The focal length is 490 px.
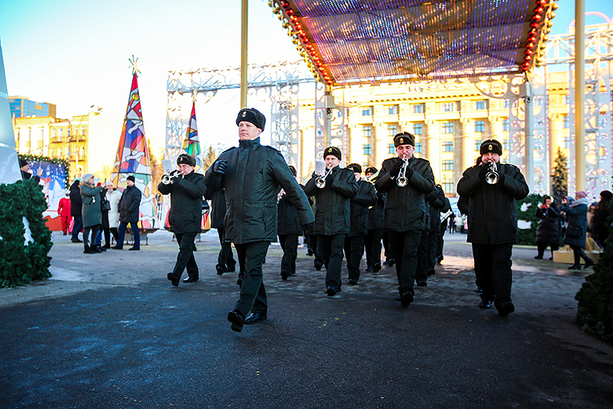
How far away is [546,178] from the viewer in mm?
15781

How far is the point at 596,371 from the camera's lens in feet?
11.2

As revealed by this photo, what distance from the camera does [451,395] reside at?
2934 millimetres

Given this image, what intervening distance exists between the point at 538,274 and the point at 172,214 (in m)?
6.80

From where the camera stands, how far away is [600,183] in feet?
51.4

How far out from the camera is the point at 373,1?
415 inches

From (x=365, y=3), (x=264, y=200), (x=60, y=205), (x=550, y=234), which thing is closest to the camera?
(x=264, y=200)

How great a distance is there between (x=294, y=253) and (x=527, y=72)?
9.71 m

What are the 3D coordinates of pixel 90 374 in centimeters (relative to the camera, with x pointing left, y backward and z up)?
(143, -323, -113)

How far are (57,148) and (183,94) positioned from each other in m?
57.0

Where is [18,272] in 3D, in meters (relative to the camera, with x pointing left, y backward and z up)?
(4.02, -6.80, -0.95)

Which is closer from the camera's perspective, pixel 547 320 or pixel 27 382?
pixel 27 382

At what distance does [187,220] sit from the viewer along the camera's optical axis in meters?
7.17

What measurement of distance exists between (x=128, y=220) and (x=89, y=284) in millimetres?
6220

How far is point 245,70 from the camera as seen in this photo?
402 inches

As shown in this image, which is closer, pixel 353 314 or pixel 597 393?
pixel 597 393

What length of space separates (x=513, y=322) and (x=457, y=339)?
1061mm

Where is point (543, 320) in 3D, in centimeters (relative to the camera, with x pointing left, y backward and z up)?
(-246, -507, -121)

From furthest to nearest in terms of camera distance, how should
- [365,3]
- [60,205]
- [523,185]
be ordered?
1. [60,205]
2. [365,3]
3. [523,185]

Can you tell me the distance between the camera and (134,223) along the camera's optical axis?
13180 mm

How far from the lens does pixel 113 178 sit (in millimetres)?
15586

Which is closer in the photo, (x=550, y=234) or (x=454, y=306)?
(x=454, y=306)

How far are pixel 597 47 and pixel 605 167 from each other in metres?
5.21
